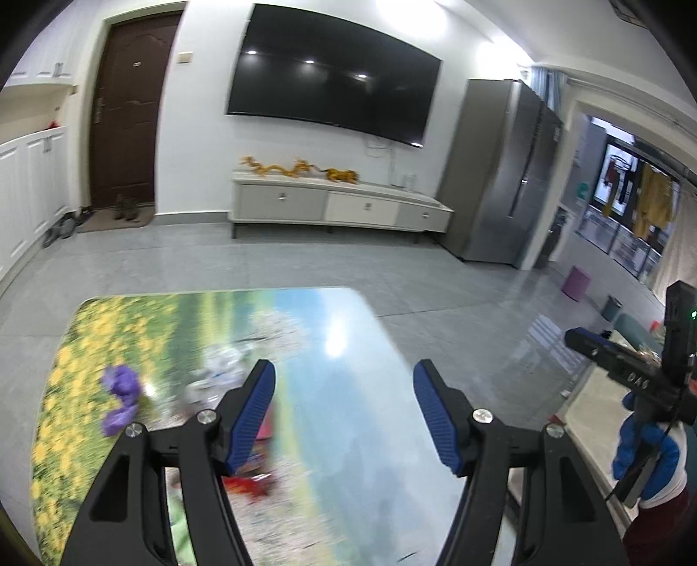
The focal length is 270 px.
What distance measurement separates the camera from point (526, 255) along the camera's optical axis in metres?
2.51

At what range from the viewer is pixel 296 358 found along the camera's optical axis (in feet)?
1.26

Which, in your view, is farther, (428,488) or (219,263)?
(219,263)

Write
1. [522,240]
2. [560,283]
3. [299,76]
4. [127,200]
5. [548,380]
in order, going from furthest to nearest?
[560,283] → [522,240] → [127,200] → [299,76] → [548,380]

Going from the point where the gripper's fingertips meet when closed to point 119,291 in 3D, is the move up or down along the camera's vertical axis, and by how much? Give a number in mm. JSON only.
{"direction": "up", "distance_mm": 47}

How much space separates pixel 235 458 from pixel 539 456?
9.6cm

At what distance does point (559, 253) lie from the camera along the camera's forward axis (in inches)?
124.99

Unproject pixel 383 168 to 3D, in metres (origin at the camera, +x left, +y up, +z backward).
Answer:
(-0.324, 1.053, -2.067)

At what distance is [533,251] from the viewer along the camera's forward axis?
2524mm

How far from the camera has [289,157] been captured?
1.75m

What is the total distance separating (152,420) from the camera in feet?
0.78

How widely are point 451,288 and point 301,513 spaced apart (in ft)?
5.82

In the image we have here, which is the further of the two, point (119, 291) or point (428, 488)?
point (119, 291)

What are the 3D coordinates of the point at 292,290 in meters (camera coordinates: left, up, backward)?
(0.100, 0.006, -0.515)

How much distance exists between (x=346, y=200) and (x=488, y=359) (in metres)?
1.39

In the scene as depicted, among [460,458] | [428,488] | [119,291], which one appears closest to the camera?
[460,458]

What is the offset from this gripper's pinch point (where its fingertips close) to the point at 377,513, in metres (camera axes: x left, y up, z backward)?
(-0.036, -0.203, -0.084)

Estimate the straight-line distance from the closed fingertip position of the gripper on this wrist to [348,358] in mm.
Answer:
281

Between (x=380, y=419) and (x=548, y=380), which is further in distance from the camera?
(x=548, y=380)

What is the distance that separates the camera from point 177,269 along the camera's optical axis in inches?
49.72

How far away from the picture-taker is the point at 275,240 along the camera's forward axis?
1.78 m

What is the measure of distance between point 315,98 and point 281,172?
1.960ft

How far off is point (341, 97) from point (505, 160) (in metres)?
1.38

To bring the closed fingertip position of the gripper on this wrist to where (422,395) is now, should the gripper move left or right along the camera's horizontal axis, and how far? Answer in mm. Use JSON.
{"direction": "right", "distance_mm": 33}

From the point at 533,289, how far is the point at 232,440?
291.6cm

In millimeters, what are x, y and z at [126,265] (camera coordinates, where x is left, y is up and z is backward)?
(1275, 161, -1173)

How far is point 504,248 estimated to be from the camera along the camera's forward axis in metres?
2.36
